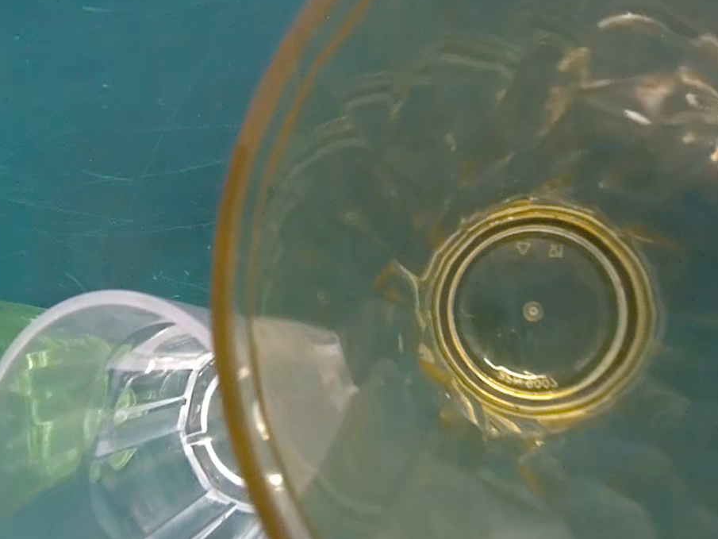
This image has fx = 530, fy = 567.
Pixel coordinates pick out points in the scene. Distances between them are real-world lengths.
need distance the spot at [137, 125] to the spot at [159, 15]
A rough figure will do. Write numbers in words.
Forty-three millimetres
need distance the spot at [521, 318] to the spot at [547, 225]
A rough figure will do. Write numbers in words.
Twenty-eight millimetres
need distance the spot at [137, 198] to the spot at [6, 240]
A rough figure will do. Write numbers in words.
Seventy-two millimetres
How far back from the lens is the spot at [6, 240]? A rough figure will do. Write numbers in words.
Two hundred twenty-two millimetres
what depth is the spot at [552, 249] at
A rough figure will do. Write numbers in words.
One hundred seventy-eight millimetres
